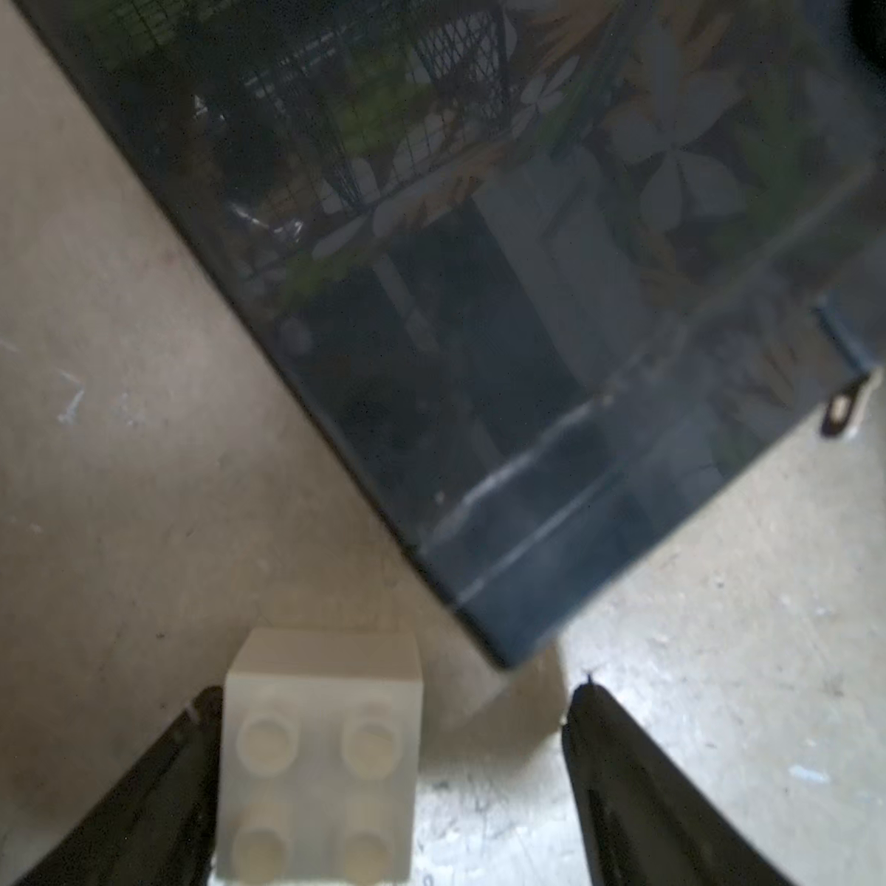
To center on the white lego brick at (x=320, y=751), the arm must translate left.
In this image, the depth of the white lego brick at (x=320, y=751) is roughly 8.0 cm.
